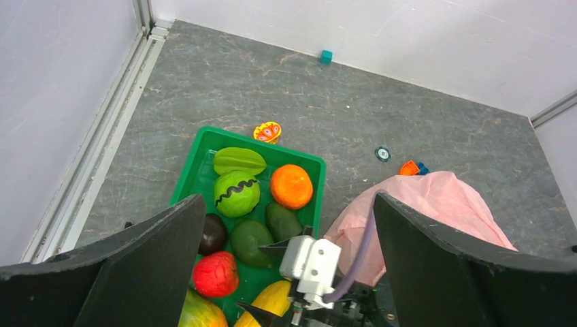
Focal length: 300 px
<question>After applying np.flipud to the image, which would appear higher, the orange ball or the dark round fruit seen at (215, 234)?</question>
<answer>the dark round fruit</answer>
<question>Were the photo reflected across its vertical midline, where would the plastic bag seen at (435, 193) end up, right or left?</question>
<answer>left</answer>
